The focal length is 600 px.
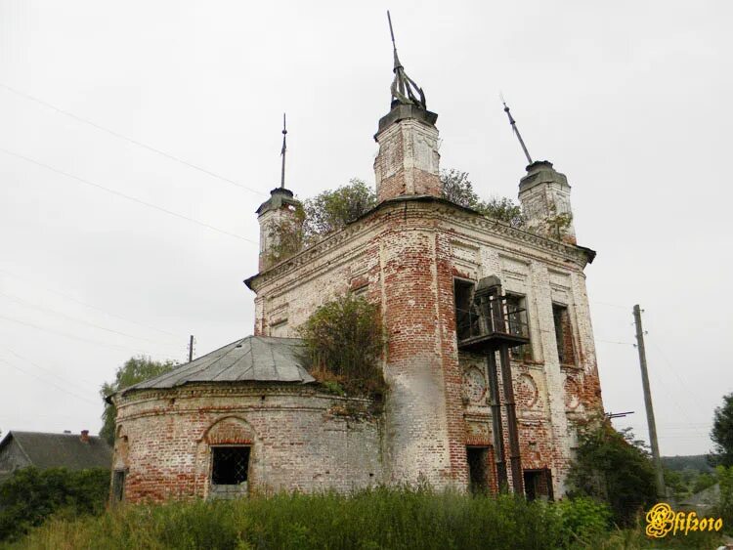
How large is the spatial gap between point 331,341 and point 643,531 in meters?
7.66

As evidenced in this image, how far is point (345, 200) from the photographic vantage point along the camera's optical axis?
19.7 m

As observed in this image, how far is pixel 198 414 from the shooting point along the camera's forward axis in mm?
12023

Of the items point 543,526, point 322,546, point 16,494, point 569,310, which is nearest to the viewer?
point 322,546

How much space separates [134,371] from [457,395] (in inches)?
1021

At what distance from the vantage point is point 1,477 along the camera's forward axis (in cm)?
2525

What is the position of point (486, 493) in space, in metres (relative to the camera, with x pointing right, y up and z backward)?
(2.59, -4.74, -12.94)

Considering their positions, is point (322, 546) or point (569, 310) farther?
point (569, 310)

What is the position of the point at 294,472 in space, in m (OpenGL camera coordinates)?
(-1.41, -3.88, -11.74)

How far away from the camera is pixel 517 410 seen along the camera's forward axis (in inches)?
572

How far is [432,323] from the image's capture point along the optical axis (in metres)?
13.4

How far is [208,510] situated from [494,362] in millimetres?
7552

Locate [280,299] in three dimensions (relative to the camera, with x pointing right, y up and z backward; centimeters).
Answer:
(-261, -74, -1806)

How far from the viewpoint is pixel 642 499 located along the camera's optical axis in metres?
15.2

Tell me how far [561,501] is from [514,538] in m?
6.16

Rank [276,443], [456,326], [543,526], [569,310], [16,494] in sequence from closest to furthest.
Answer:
1. [543,526]
2. [276,443]
3. [456,326]
4. [569,310]
5. [16,494]

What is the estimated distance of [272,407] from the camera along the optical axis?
12.1 meters

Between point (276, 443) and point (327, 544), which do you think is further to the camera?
point (276, 443)

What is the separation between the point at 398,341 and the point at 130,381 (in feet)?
79.7

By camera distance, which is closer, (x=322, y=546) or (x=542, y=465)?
(x=322, y=546)

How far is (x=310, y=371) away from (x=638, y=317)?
11196 millimetres

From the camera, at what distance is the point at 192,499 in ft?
35.6

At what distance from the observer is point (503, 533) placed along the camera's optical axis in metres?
8.62
